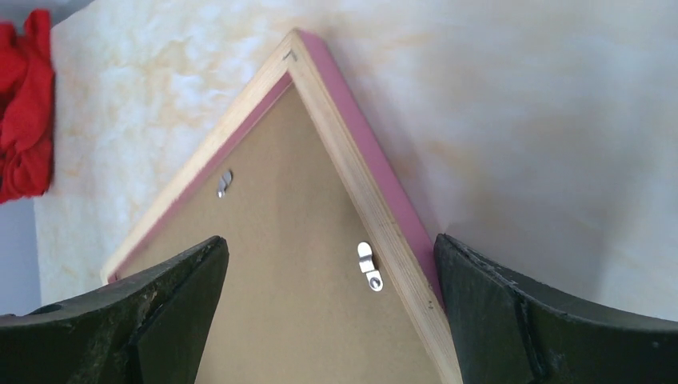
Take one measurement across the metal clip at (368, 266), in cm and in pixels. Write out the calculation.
Real size ≈ 2.5 cm
Endpoints: (360, 243), (377, 291)
Size in the image = √((377 - 360)² + (291 - 243)²) = 51 px
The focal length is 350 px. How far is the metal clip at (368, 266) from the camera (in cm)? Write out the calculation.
Distance = focal length · real size / size in the image = 350 · 2.5 / 51 = 17.2 cm
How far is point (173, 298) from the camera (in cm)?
9.8
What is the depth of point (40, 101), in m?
0.441
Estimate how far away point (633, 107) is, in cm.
11.1
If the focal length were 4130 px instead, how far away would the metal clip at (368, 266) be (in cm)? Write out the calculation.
Distance = focal length · real size / size in the image = 4130 · 2.5 / 51 = 202.5 cm
